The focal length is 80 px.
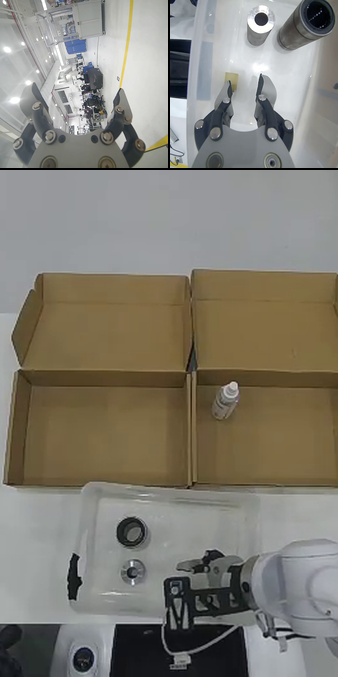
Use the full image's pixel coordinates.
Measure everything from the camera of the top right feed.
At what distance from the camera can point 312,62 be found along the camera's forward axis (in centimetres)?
15.9

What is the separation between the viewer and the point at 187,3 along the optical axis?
53.6cm

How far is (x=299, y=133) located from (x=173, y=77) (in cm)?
61.7

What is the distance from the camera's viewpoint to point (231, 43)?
142 millimetres

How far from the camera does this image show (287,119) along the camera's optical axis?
177 millimetres

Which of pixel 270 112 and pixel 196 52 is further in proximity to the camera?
pixel 196 52

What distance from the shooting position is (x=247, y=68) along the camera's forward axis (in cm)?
15.3

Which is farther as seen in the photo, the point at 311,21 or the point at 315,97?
the point at 315,97

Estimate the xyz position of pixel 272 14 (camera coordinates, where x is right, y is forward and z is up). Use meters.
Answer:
(0.025, 0.094, 0.093)

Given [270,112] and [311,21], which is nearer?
[270,112]

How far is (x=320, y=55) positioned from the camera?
152mm

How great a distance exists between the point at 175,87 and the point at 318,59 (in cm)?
69.5

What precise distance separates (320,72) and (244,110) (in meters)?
0.174

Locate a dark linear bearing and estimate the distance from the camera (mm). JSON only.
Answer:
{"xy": [305, 23], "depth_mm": 81}

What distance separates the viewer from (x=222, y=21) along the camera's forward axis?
0.133 metres

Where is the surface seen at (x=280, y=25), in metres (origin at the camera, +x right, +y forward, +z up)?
(0.052, 0.143, 0.116)

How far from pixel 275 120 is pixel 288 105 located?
0.117 m

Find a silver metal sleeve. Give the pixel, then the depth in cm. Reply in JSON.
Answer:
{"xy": [261, 23], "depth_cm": 10.5}

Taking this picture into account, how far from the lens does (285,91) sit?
16.6cm
